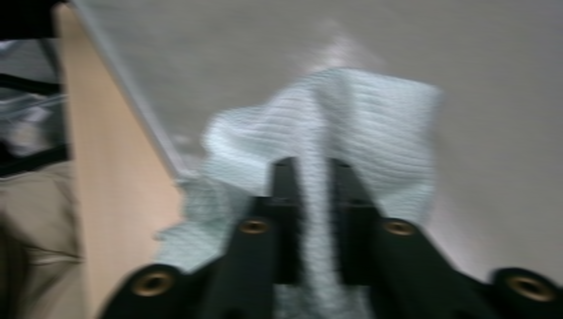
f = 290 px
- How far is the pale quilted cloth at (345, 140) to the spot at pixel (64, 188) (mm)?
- roughly 429 millimetres
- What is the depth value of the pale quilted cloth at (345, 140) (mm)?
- roughly 159 millimetres
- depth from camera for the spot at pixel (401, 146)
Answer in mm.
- roughly 165 millimetres
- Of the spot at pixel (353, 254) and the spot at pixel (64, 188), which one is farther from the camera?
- the spot at pixel (64, 188)
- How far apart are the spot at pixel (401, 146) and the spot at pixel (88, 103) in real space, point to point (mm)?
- roughly 409 millimetres
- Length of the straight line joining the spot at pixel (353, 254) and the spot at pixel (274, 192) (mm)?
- roughly 28 millimetres
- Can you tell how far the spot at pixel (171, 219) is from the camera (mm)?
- roughly 314 millimetres
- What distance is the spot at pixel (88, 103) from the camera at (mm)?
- roughly 392 millimetres
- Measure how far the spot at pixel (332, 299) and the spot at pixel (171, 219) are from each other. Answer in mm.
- roughly 274 millimetres
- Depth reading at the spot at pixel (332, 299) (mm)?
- roughly 76 millimetres
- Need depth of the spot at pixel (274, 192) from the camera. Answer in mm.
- roughly 84 millimetres
